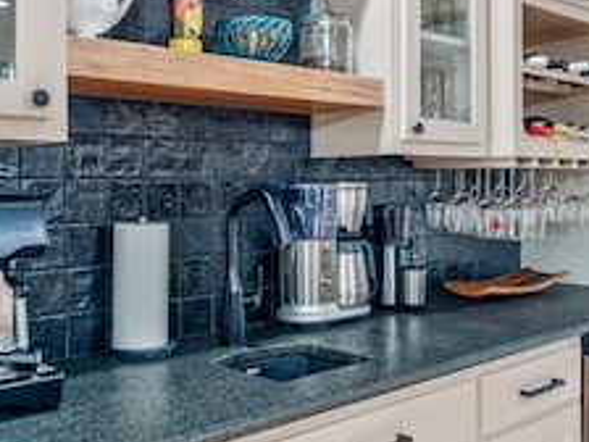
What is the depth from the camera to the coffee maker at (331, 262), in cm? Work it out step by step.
Edges: (325, 182), (325, 325)
True size parallel to the image plane ≈ 38.3 cm
Apparent size = 325 - 182 = 143 px
Focal length ≈ 760 px
Distance = focal length * true size / apparent size = 760 * 38.3 / 143 = 203.6 cm
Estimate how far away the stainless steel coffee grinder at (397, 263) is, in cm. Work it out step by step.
Edges: (397, 204), (404, 308)
True size parallel to the image plane ≈ 32.1 cm
Apparent size = sqrt((404 - 397)^2 + (308 - 204)^2) = 104 px
Distance = focal length * true size / apparent size = 760 * 32.1 / 104 = 234.6 cm
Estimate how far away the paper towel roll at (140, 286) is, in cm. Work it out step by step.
Edges: (141, 217), (140, 354)
True size parallel to the image plane ≈ 30.2 cm
Apparent size = sqrt((141 - 140)^2 + (354 - 217)^2) = 137 px
Distance = focal length * true size / apparent size = 760 * 30.2 / 137 = 167.5 cm
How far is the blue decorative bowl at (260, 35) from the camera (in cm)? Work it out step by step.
Edges: (213, 35), (296, 39)
True size parallel to the image plane ≈ 20.7 cm
Apparent size = sqrt((296 - 213)^2 + (39 - 35)^2) = 83 px
Distance = focal length * true size / apparent size = 760 * 20.7 / 83 = 189.5 cm
